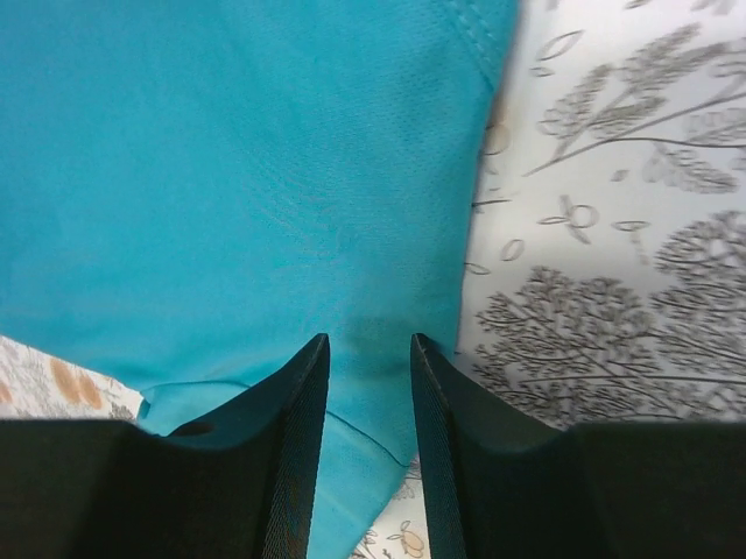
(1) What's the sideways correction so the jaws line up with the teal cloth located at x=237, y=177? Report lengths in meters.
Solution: I'd say 0.051 meters left.
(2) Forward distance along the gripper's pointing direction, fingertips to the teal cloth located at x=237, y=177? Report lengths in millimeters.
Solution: 63 millimeters in the pointing direction.
